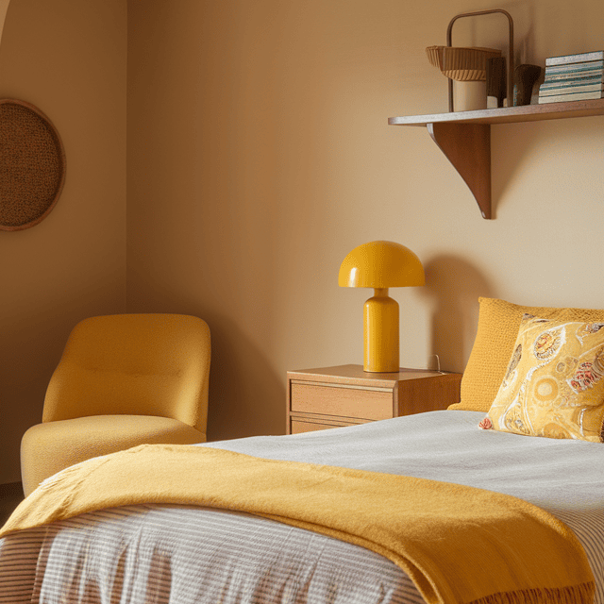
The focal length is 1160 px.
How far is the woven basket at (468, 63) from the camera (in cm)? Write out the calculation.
Endpoints: (426, 52), (501, 56)
Physical span: about 25.7 cm
Span in the image = sqrt((501 - 426)^2 + (56 - 52)^2) = 75 px
Distance = focal length * physical span / span in the image = 1160 * 25.7 / 75 = 397.5 cm
